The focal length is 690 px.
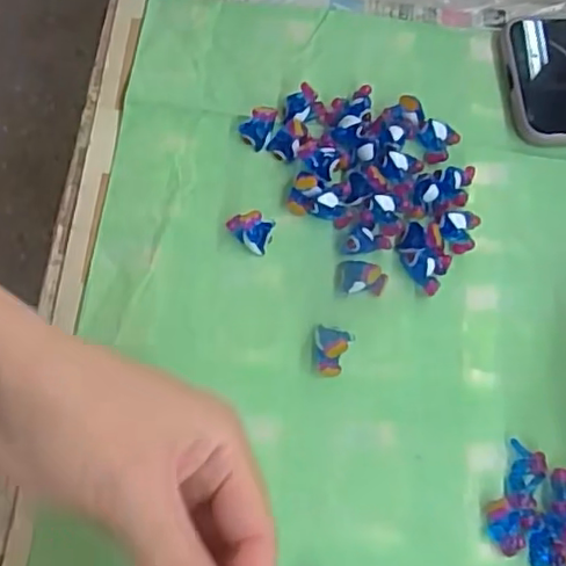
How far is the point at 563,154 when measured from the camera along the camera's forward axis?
0.37m

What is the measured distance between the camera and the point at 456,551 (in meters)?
0.30

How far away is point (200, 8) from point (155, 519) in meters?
0.28

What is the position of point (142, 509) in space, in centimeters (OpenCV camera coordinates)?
(-4.0, 6.3, 19.8)

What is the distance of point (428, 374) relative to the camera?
32.7cm

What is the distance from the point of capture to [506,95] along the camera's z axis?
0.37m

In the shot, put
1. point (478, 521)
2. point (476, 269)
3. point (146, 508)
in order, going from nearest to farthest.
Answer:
point (146, 508) → point (478, 521) → point (476, 269)

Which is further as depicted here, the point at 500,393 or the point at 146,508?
the point at 500,393

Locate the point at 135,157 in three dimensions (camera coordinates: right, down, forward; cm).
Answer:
(-7.5, -6.4, 34.6)

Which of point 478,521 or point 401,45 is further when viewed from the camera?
point 401,45

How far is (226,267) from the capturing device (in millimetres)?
333

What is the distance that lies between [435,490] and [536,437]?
52 mm

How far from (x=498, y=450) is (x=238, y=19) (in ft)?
0.84

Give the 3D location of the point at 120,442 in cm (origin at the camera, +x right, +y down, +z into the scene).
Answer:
(-4.7, 4.6, 20.1)

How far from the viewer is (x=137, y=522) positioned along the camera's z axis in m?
0.20

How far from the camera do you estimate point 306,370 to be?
0.32 metres

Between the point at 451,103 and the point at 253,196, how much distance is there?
119mm

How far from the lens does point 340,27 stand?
377 mm

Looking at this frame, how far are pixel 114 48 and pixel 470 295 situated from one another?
22.7 centimetres

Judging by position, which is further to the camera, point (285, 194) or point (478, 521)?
point (285, 194)

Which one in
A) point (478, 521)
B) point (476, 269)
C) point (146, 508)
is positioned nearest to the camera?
point (146, 508)

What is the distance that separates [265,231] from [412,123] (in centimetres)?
9.9

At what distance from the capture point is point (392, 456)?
314 millimetres
